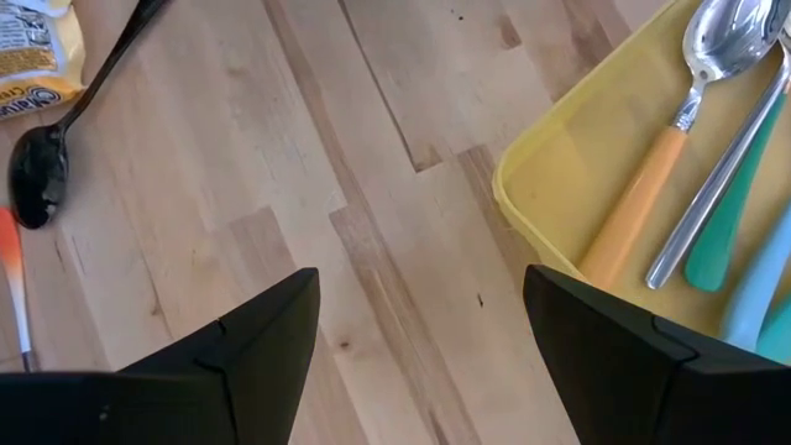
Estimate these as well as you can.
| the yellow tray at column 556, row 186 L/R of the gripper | Right |
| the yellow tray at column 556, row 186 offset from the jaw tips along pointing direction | 0.123 m |
